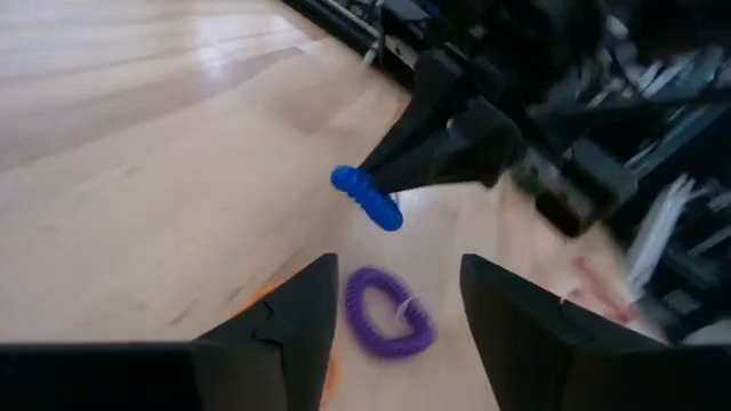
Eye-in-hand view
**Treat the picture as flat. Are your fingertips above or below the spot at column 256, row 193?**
below

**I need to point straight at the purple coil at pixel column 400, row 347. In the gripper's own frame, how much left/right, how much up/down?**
0.005 m right and 0.071 m down

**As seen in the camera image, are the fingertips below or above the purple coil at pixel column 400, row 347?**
above

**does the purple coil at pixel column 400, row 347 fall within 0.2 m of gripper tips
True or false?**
true

